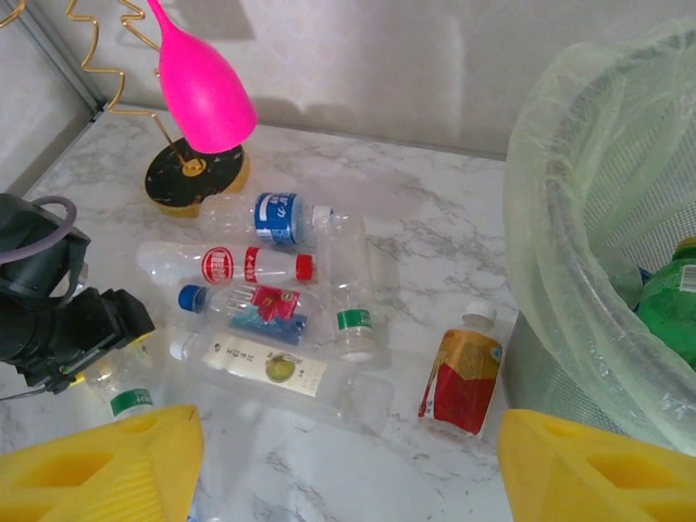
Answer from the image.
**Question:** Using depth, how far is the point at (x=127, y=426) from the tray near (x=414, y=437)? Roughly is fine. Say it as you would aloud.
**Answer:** not visible

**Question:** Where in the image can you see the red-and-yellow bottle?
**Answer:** (x=462, y=375)

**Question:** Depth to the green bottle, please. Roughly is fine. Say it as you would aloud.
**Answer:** thirty-one centimetres

